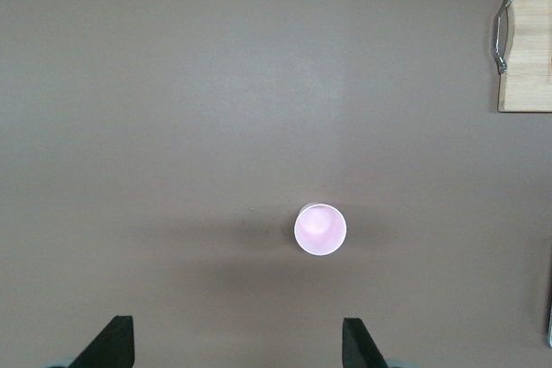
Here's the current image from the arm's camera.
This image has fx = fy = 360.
quick check: the pink cup @ column 319, row 226 left or right of the tool tip
From what I can see, right.
How far does the TCP still need to travel forward to reach the level of the pink cup @ column 319, row 226?
Approximately 425mm.
